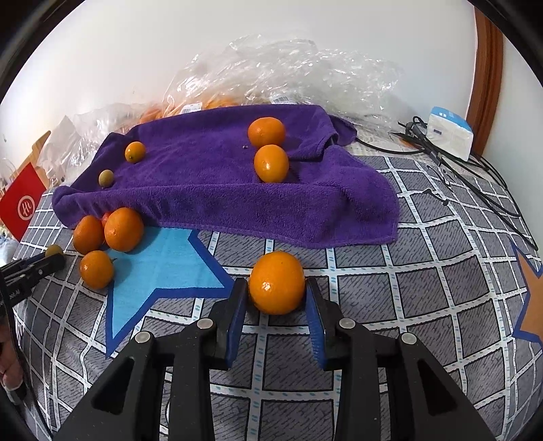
> A person facing the same way as the camera: which side of the blue star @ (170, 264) is the large round orange @ (276, 281) on for them, left or right?
right
> If the blue star and the large round orange @ (276, 281) are sorted by x with reverse=True, which ends up last, the blue star or the large round orange @ (276, 281)?
the blue star
